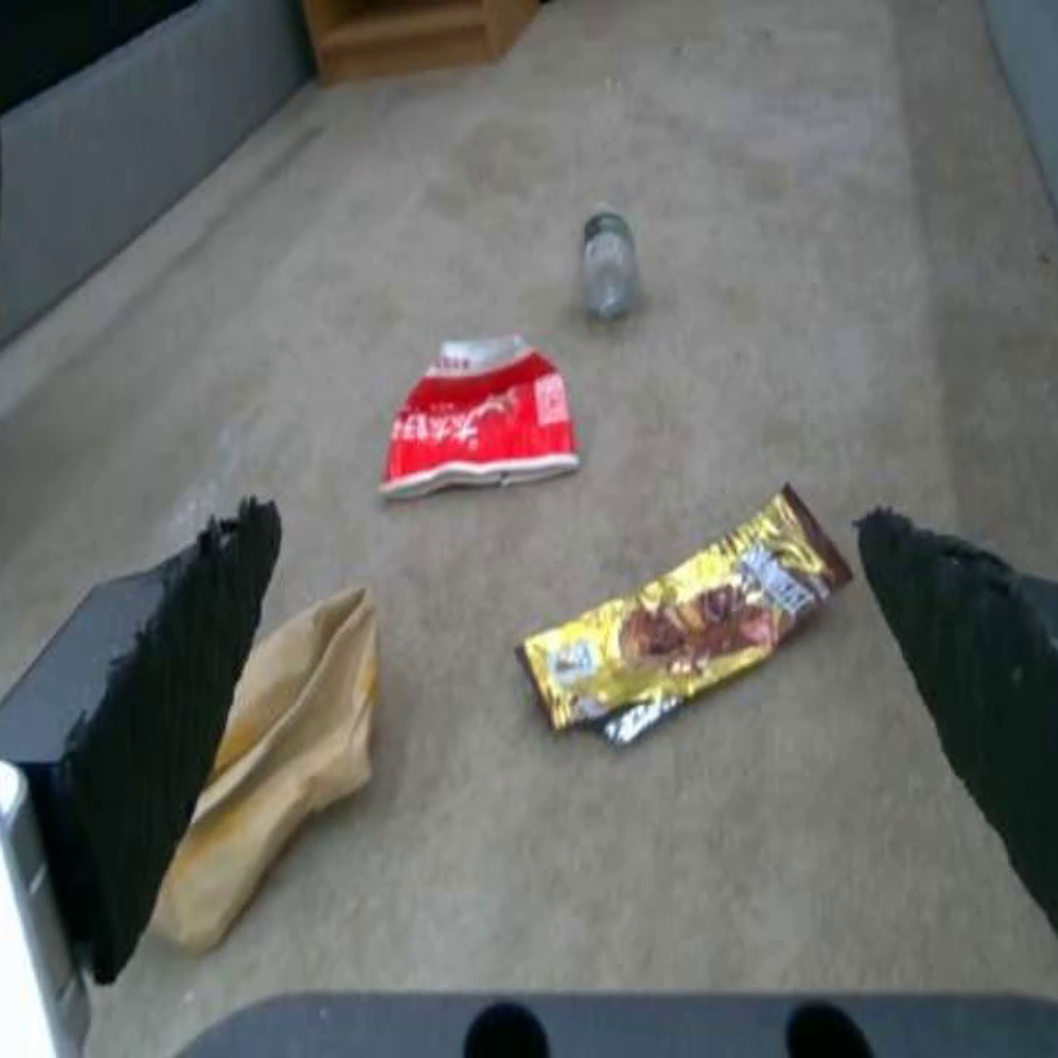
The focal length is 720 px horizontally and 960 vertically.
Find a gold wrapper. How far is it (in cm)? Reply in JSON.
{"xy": [684, 607], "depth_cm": 46.3}
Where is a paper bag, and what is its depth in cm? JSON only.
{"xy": [296, 738], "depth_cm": 40.9}
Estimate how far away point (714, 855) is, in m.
0.376
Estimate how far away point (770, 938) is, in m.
0.346
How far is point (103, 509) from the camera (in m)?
0.687
